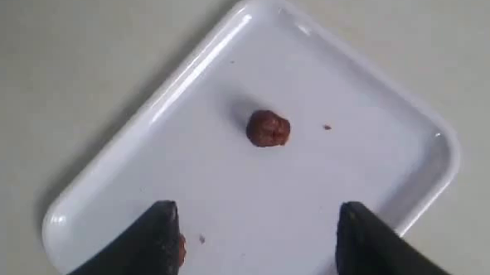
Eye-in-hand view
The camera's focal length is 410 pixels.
Q: Fingertips to the white tray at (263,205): how far? [centimetres] A rough figure will do. Digits only.
A: 17
